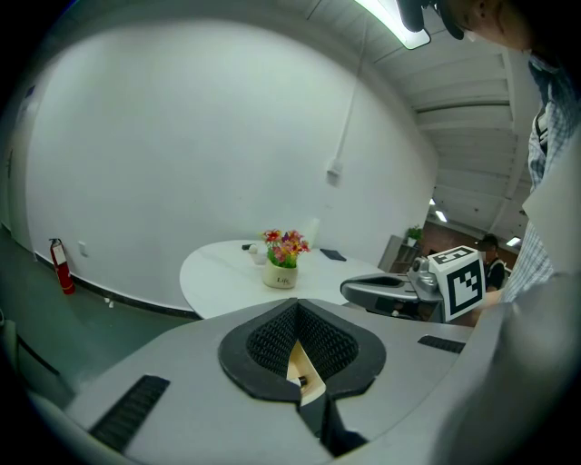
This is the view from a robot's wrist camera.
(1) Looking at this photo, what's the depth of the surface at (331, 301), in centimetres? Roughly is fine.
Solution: About 45 centimeters.
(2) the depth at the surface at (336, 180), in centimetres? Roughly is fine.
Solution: About 90 centimeters.
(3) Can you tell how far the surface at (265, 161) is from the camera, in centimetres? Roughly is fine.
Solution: About 71 centimeters.
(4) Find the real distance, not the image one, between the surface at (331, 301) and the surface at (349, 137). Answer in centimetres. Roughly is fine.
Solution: About 104 centimeters.
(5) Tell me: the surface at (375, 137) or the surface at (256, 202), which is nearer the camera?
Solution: The surface at (256, 202).
